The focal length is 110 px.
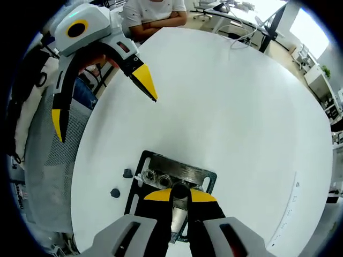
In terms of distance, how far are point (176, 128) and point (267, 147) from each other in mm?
207

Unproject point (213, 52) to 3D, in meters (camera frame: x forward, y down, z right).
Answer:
(0.272, -0.261, 0.112)

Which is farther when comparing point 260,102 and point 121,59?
point 260,102

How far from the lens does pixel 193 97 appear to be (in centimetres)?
22.6

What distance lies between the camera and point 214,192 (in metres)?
0.178

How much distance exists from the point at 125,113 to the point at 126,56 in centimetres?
13.7

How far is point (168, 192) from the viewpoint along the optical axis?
9.6cm

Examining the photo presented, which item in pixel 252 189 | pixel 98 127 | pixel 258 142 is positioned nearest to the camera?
pixel 252 189

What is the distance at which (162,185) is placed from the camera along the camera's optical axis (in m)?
0.138

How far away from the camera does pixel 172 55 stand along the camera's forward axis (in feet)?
0.879

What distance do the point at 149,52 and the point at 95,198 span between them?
0.426 metres

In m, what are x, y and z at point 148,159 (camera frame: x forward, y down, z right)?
(0.195, 0.043, -0.051)

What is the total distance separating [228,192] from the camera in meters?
0.176

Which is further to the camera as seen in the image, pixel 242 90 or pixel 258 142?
pixel 242 90

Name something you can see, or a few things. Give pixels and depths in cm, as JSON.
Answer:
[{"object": "dark gripped stopper", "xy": [180, 191], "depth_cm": 11.6}]

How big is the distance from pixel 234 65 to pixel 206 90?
148mm

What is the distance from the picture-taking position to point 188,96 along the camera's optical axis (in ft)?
0.748

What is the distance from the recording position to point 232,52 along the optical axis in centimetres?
27.5
